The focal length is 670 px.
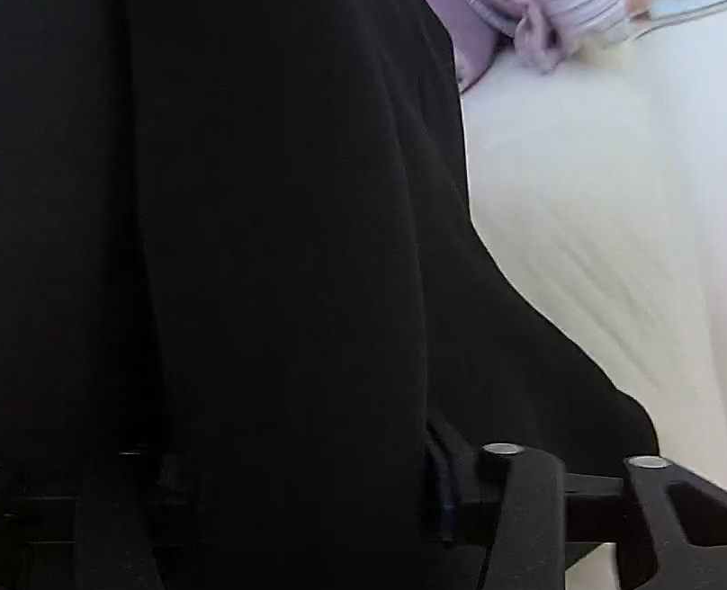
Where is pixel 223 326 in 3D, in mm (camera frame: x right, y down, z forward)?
(-20, 5, 95)

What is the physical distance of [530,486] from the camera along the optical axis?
0.085 metres

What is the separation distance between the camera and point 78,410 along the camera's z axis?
10.2cm

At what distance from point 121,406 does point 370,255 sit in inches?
1.90

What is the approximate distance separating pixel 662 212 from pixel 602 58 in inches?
12.93

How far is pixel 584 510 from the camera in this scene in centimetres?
8.8

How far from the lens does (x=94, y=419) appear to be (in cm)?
10.3

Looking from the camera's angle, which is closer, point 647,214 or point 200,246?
point 200,246

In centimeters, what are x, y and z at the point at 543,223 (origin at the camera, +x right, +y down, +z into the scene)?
(13.2, -5.2, 47.9)

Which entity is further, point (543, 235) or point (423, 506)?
point (543, 235)

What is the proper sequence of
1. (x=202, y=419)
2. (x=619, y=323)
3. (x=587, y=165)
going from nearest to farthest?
(x=202, y=419)
(x=619, y=323)
(x=587, y=165)

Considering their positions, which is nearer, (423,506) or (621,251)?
(423,506)

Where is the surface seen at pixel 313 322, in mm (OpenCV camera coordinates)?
(-7, 4, 97)

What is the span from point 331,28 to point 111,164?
4.1cm

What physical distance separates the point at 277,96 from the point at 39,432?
0.215ft

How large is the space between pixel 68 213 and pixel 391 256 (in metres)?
0.053

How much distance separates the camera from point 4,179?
0.100m

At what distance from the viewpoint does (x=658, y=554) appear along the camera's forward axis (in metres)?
0.066

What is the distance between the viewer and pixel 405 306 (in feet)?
0.332

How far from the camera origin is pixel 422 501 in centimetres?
9.9

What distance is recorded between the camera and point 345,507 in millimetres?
95

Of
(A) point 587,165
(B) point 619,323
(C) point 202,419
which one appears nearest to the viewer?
(C) point 202,419

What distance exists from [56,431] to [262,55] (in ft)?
0.225
